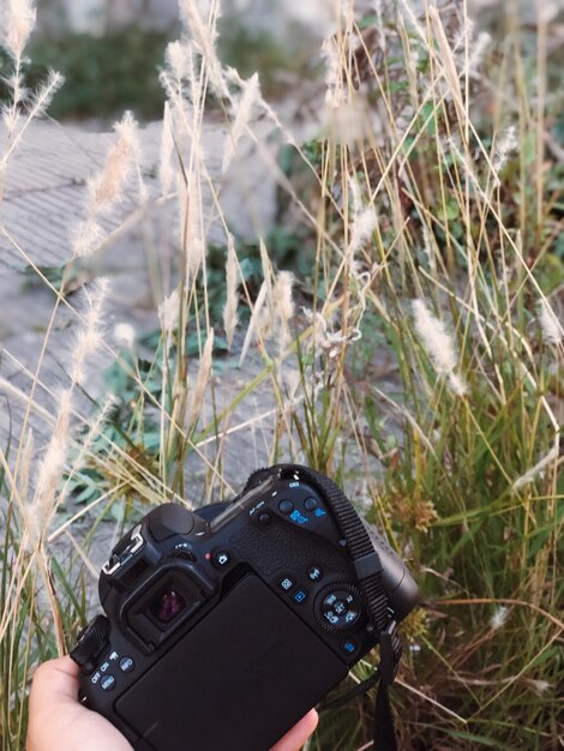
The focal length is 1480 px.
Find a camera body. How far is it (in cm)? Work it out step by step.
Location: (229, 619)
Endpoints: (85, 703), (381, 538)
Span in the image = sqrt((381 - 85)**2 + (703 - 538)**2) = 339 px
True span ~ 13.2 cm
Depth = focal length * true span / span in the image = 1480 * 13.2 / 339 = 57.6 cm
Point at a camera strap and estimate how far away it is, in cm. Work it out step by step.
Location: (370, 596)
Endpoints: (322, 474), (396, 750)
Span in the image = sqrt((396 - 322)**2 + (750 - 474)**2) = 286 px
True span ~ 11.1 cm
Depth = focal length * true span / span in the image = 1480 * 11.1 / 286 = 57.4 cm
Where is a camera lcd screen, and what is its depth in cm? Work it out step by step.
Location: (233, 678)
Endpoints: (132, 728), (315, 635)
Span in the image = sqrt((315 - 132)**2 + (728 - 635)**2) = 205 px
True span ~ 8.0 cm
Depth = focal length * true span / span in the image = 1480 * 8.0 / 205 = 57.8 cm
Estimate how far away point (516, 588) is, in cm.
75.5
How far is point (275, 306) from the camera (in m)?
0.73
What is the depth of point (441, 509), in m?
0.78
